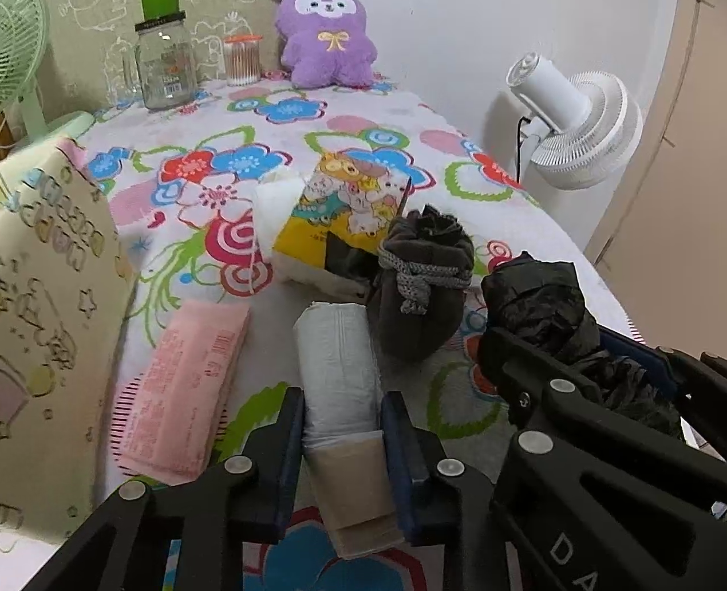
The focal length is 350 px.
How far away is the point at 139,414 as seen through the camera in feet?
0.392

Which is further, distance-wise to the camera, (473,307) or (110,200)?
(110,200)

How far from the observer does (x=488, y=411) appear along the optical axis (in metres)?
0.145

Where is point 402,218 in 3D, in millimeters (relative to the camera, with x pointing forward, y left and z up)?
(148, -17, 33)

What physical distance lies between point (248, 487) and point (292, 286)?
124 mm

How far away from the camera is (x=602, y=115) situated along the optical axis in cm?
47.0

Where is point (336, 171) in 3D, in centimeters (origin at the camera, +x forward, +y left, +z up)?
(17.1, 1.3, 6.3)

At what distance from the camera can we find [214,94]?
41.6cm

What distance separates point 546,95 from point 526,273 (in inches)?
22.75

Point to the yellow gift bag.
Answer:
(11,320)

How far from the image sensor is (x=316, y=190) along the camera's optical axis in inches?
6.49

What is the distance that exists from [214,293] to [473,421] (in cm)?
14.3

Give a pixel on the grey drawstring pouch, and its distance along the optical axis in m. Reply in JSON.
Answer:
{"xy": [420, 286], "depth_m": 0.129}

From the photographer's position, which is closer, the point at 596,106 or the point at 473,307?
the point at 473,307

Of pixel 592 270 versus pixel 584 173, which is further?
pixel 584 173

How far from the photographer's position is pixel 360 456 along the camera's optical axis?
9.8 centimetres

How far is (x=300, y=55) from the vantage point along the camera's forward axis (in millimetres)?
397

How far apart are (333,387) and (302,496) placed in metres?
0.046

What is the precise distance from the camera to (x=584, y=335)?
108 mm
